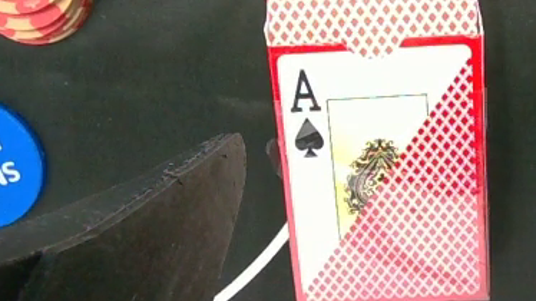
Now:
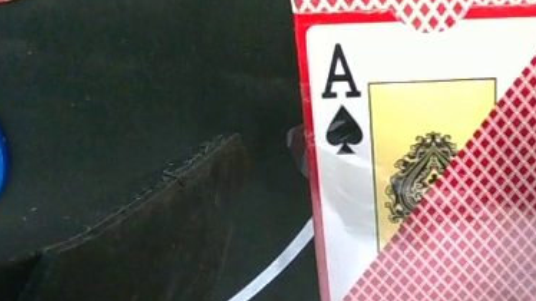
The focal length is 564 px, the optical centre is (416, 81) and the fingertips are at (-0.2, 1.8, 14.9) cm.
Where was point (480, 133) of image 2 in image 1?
[417, 138]
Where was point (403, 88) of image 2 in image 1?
[354, 103]
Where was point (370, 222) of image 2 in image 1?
[332, 215]
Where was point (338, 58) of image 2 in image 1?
[303, 80]
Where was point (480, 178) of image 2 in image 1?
[419, 176]
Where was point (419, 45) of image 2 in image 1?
[365, 68]
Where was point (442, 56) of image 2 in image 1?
[384, 77]
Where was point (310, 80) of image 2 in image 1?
[281, 98]
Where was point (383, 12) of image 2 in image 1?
[336, 44]
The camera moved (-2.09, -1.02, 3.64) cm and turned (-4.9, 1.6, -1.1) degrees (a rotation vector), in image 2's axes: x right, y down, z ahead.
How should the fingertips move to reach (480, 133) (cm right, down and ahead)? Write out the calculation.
Match in image 1: (417, 138)
Lens distortion: small
Without the rotation = (417, 138) rotated by (4.9, -1.6, 1.1) degrees = (401, 89)
Shift in x = 401 − 480 = -79 px
Pixels from centre = 401 − 416 = -15 px
Depth = (focal length × move right − pixels from centre × move ahead) / shift = (564 × (-2.09) − (-15) × 3.64) / (-79) = (-1178.76 − (-54.6)) / (-79) = -1124.16 / (-79) = 14.2 cm
Right of the camera = (x − centre x) × depth / focal length = (480 − 416) × 14.2 / 564 = 1.6 cm
Down from the camera = (y − centre y) × depth / focal length = (133 − 81) × 14.2 / 564 = 1.3 cm
From the fingertips = (right, down, depth) − fingertips = (1.6, 1.3, 14.2) − (-0.2, 1.8, 14.9) = (1.8, -0.5, -0.7) cm
Would closing now pinch that exact spot? yes
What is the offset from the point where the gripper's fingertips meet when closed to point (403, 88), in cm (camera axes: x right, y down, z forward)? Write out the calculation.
Match in image 1: (354, 103)
Lens distortion: small
Without the rotation = (354, 103) rotated by (4.9, -1.6, 1.1) degrees = (338, 53)
Shift in x = 338 − 403 = -65 px
Pixels from centre = 338 − 416 = -78 px
Depth = (focal length × move right − pixels from centre × move ahead) / shift = (564 × (-2.09) − (-78) × 3.64) / (-65) = (-1178.76 − (-283.92)) / (-65) = -894.84 / (-65) = 13.8 cm
Right of the camera = (x − centre x) × depth / focal length = (403 − 416) × 13.8 / 564 = -0.3 cm
Down from the camera = (y − centre y) × depth / focal length = (88 − 81) × 13.8 / 564 = 0.2 cm
From the fingertips = (right, down, depth) − fingertips = (-0.3, 0.2, 13.8) − (-0.2, 1.8, 14.9) = (-0.1, -1.6, -1.1) cm
Would closing now pinch that exact spot? no
